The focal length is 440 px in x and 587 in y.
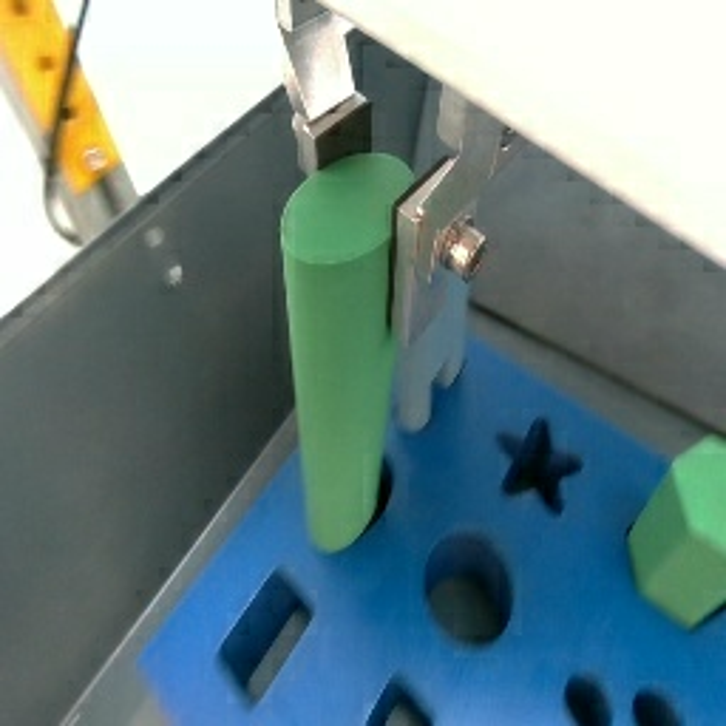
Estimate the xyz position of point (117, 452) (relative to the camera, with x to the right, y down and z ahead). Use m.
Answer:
(-0.135, 0.038, 0.249)

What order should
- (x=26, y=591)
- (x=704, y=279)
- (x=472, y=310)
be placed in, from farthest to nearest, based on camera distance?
(x=472, y=310), (x=704, y=279), (x=26, y=591)

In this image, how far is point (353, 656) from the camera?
0.666 feet

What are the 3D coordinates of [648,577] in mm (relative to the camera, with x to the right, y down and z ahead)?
(130, 72, 195)

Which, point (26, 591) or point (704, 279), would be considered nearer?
point (26, 591)

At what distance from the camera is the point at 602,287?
1.036ft

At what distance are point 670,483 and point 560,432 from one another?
2.80 inches

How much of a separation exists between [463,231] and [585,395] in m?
0.249

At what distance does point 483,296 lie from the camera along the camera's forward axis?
36.4 cm

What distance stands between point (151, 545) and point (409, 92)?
1.050ft

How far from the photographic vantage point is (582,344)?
326 mm

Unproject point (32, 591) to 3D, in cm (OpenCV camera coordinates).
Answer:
(-16.8, 8.9, 22.8)

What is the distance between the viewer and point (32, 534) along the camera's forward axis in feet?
0.735

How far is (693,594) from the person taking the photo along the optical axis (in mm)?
181

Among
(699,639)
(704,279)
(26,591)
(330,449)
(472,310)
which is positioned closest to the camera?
(330,449)

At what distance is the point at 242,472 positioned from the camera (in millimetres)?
314

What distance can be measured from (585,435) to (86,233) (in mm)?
315

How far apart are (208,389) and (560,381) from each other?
249 millimetres

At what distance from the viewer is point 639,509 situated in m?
0.221

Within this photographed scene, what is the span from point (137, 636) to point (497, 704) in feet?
0.691

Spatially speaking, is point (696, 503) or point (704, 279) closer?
point (696, 503)

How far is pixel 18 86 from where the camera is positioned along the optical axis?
8.87 inches

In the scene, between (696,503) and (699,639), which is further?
(699,639)
